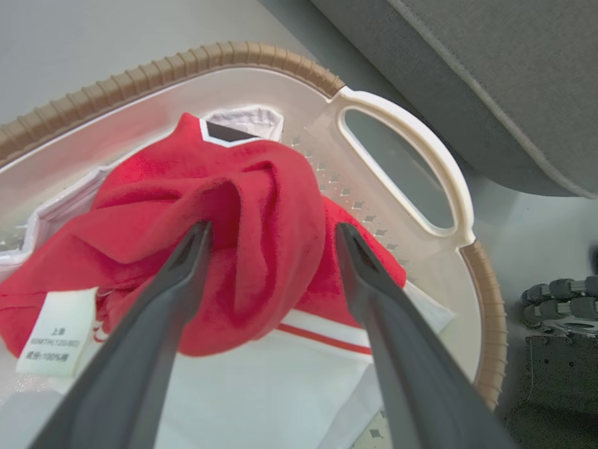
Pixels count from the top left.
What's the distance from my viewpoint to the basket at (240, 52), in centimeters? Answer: 14.8 cm
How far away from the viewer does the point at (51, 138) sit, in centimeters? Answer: 10.9 cm
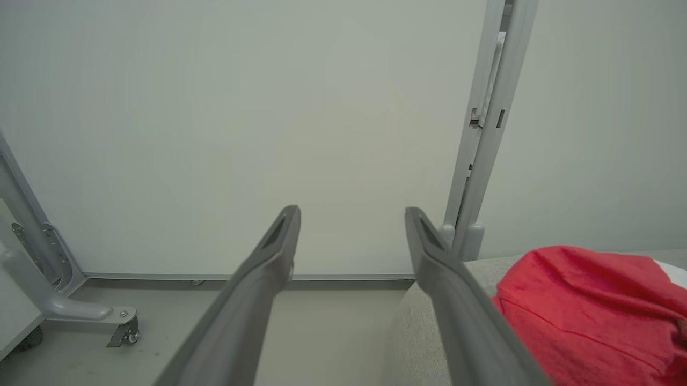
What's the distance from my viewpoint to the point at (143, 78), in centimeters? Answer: 46.3 cm
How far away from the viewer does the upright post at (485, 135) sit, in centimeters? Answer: 52.2 cm
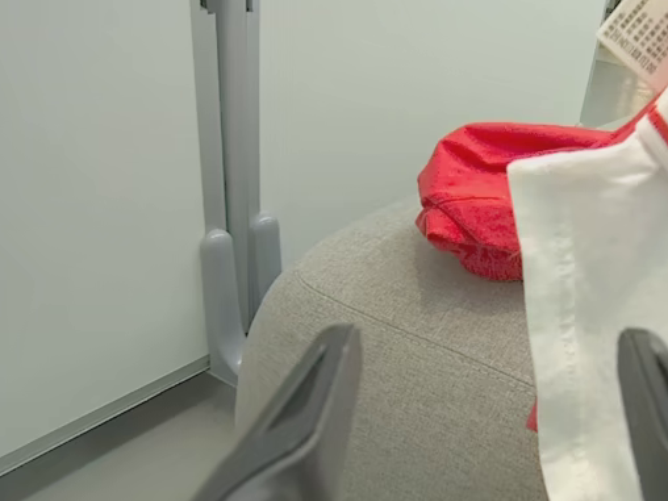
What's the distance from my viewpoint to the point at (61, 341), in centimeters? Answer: 66.3 cm
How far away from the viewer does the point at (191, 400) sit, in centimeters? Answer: 84.6 cm
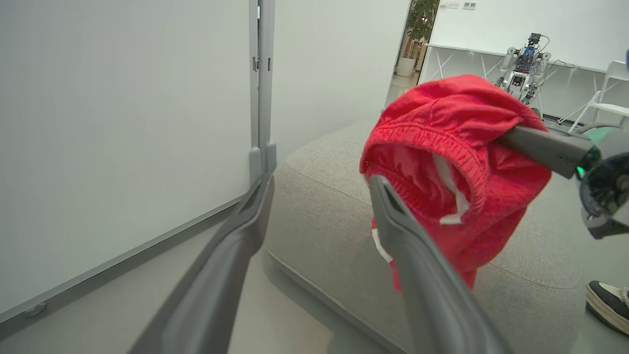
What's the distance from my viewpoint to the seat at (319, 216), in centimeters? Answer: 43.1 cm
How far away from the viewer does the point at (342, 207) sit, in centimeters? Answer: 41.2 cm
